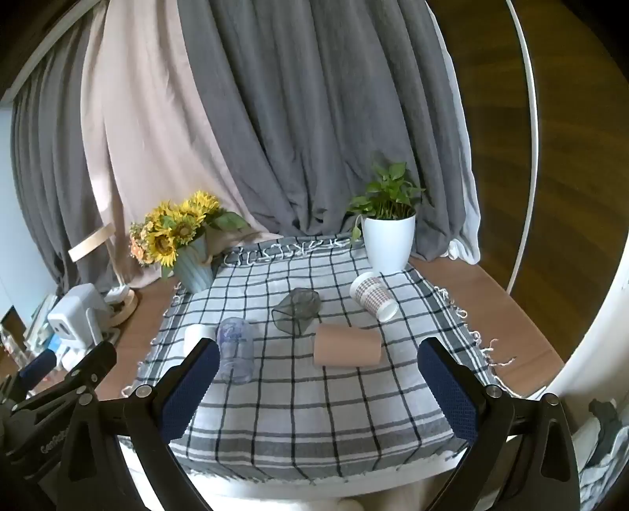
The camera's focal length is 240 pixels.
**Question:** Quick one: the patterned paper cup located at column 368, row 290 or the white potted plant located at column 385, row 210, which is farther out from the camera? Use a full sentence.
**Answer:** Seen from the camera, of the white potted plant located at column 385, row 210 and the patterned paper cup located at column 368, row 290 the further one is the white potted plant.

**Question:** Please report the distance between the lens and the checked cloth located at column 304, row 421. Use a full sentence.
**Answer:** The checked cloth located at column 304, row 421 lies at roughly 31.3 cm from the camera.

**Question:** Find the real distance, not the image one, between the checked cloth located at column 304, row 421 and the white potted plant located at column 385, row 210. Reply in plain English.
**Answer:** Straight-line distance, the checked cloth located at column 304, row 421 to the white potted plant located at column 385, row 210: 49.0 cm.

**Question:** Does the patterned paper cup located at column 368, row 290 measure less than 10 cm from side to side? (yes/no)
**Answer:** yes

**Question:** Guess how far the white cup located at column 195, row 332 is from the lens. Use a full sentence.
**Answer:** The white cup located at column 195, row 332 lies at roughly 41.6 cm from the camera.

